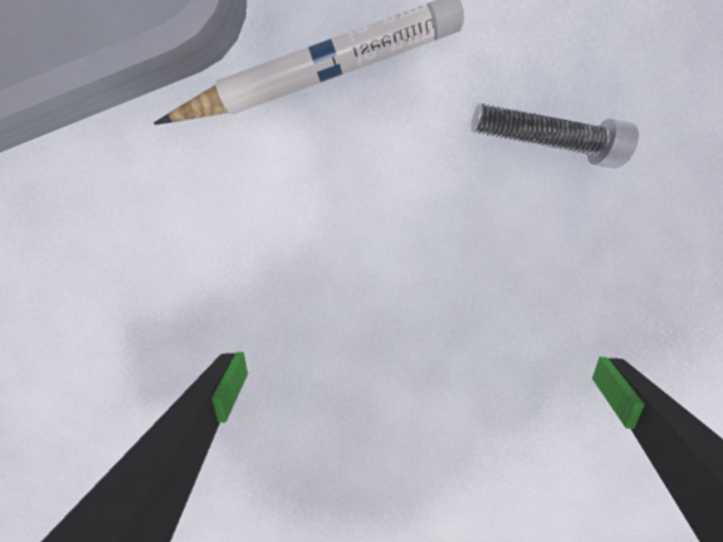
Compute the depth of the surface at (345,106) in camera coordinates. Measure in cm. Just the number.
10.9

Please estimate how far the pen at (325,60) lies from the bolt at (561,133). Measure in cm. Just the number.
6.5

What's farther from the viewpoint: the bolt at (561,133) or the surface at (11,405)?
surface at (11,405)

